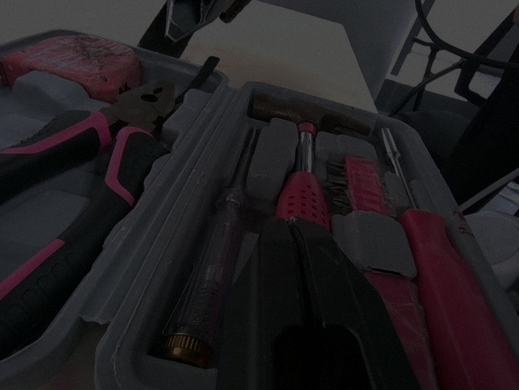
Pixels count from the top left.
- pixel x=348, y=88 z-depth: 32.7 centimetres
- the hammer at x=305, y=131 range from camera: 17.8 centimetres
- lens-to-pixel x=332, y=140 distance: 17.3 centimetres
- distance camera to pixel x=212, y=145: 14.4 centimetres
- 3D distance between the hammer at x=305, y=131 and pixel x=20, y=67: 14.9 centimetres
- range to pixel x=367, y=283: 6.8 centimetres
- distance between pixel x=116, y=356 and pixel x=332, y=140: 14.1 centimetres
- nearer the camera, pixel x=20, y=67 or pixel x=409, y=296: pixel x=409, y=296
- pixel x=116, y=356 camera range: 7.2 centimetres
